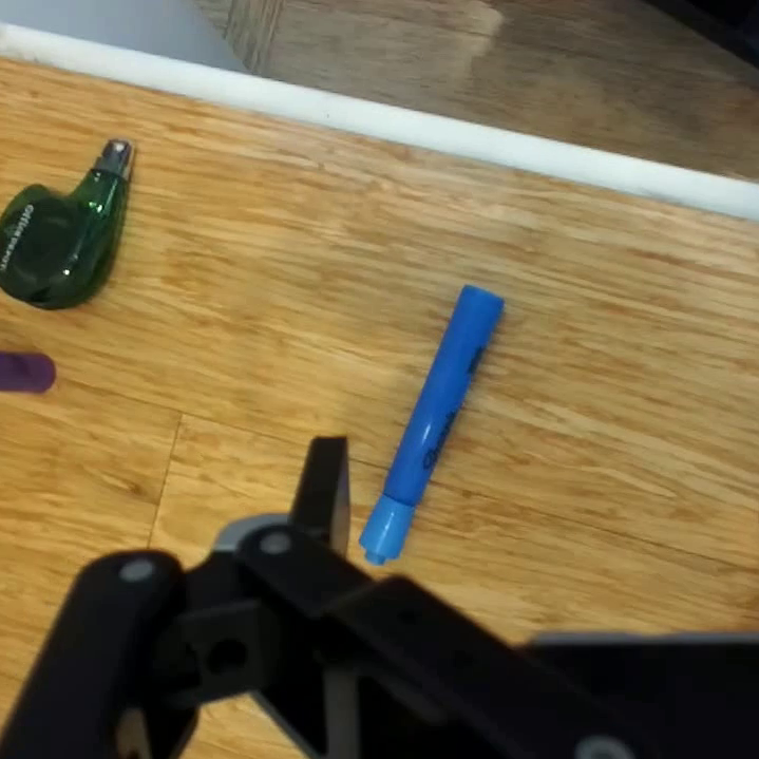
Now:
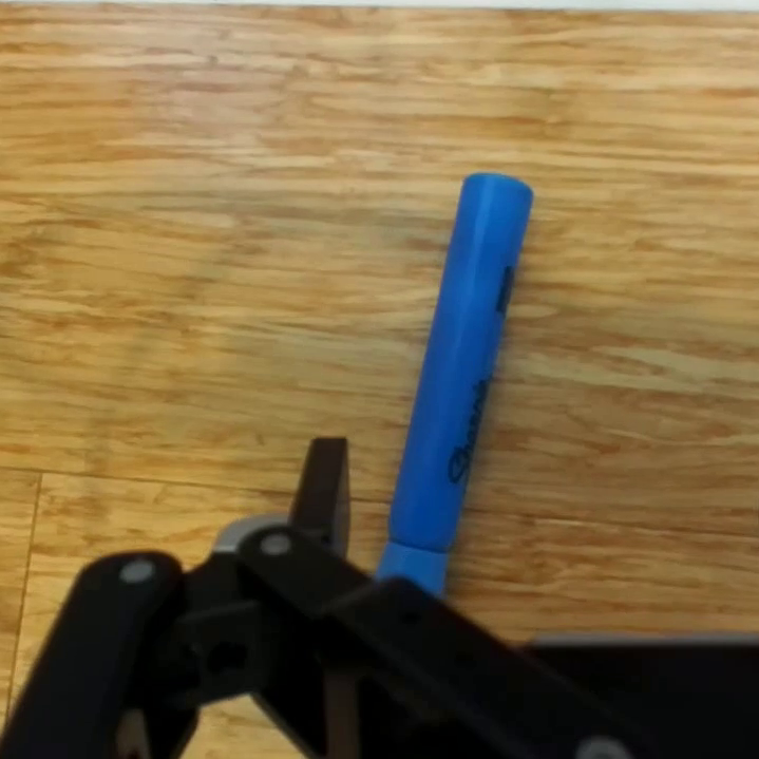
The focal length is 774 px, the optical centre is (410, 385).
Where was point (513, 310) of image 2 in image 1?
[481, 368]
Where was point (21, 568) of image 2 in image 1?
[163, 468]
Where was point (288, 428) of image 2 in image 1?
[334, 414]
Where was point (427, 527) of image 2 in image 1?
[406, 490]
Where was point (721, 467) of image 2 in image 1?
[584, 484]
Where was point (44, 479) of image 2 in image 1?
[183, 417]
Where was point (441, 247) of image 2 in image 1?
[445, 319]
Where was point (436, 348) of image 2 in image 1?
[428, 388]
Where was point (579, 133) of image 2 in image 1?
[543, 261]
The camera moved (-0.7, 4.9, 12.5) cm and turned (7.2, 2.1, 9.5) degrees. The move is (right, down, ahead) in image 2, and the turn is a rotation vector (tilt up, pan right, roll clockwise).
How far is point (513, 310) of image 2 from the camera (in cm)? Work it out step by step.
In image 1: (481, 368)
Lens distortion: small
With the camera's turn undone = (481, 368) rotated by (-7.2, -2.1, -9.5) degrees = (457, 456)
Parallax in y = 456 − 310 = 146 px
Pixels from centre = 456 − 385 = 71 px
Depth = (focal length × move down − pixels from centre × move ahead) ÷ parallax = (774 × 4.9 − 71 × 12.5) ÷ 146 = (3792.6 − 887.5) ÷ 146 = 2905.1 ÷ 146 = 19.9 cm
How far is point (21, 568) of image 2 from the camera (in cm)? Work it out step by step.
In image 1: (163, 468)
Lens distortion: small
With the camera's turn undone = (163, 468) rotated by (-7.2, -2.1, -9.5) degrees = (151, 614)
Parallax in x = 151 − 21 = 130 px
Pixels from centre = 151 − 410 = -259 px
Depth = (focal length × move right − pixels from centre × move ahead) ÷ parallax = (774 × (-0.7) − (-259) × 12.5) ÷ 130 = (-541.8 − (-3237.5)) ÷ 130 = 2695.7 ÷ 130 = 20.7 cm
